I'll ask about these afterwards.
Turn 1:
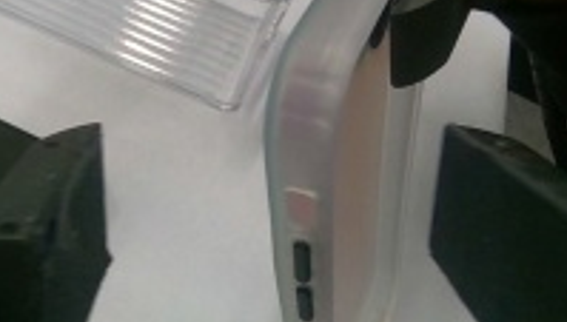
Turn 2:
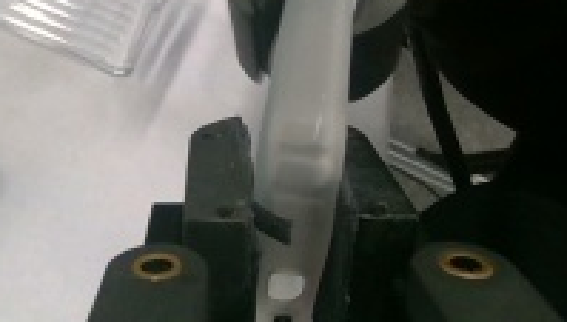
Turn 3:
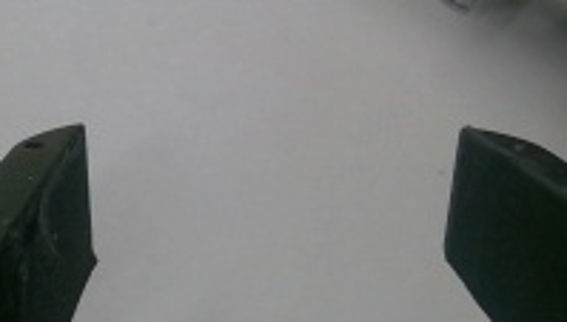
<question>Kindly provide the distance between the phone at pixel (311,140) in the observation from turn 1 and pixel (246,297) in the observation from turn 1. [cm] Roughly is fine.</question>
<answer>19</answer>
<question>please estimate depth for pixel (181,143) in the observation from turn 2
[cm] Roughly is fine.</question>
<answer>30</answer>
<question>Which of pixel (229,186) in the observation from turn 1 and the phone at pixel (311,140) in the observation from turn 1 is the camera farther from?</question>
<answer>pixel (229,186) in the observation from turn 1</answer>
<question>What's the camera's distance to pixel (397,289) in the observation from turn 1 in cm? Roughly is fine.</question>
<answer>29</answer>
